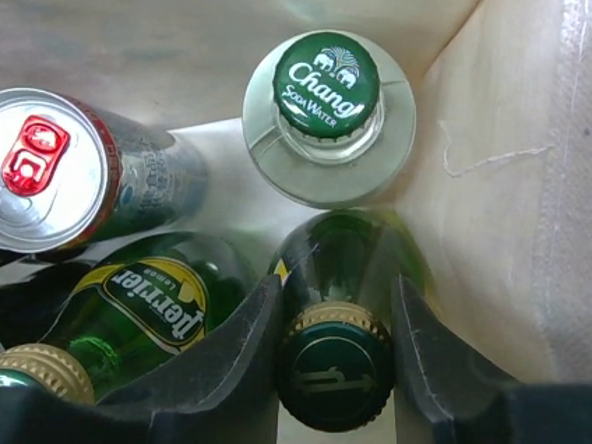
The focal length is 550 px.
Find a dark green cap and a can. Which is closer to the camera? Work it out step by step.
Dark green cap: at (334, 372), depth ≈ 11.9 cm
Can: at (31, 166), depth ≈ 16.8 cm
Compare the depths: 11.9 < 16.8
Closer: dark green cap
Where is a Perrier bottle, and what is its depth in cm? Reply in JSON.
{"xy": [137, 300], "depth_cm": 17.4}
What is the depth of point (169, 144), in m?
0.253
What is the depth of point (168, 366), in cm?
8.8
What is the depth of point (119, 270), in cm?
18.8
